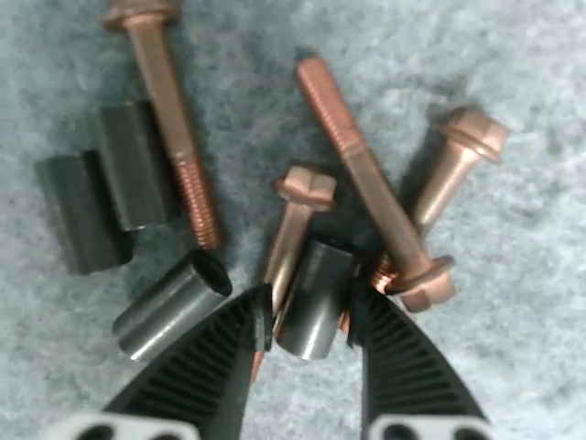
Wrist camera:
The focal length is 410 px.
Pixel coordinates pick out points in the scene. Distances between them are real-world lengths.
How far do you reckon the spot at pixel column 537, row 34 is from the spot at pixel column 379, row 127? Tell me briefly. Around 4.8 cm.
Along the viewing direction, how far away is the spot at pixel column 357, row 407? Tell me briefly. Around 13.9 cm.
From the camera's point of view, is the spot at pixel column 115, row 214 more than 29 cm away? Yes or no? no
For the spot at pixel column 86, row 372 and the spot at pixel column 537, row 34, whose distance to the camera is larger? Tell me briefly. The spot at pixel column 86, row 372 is further.
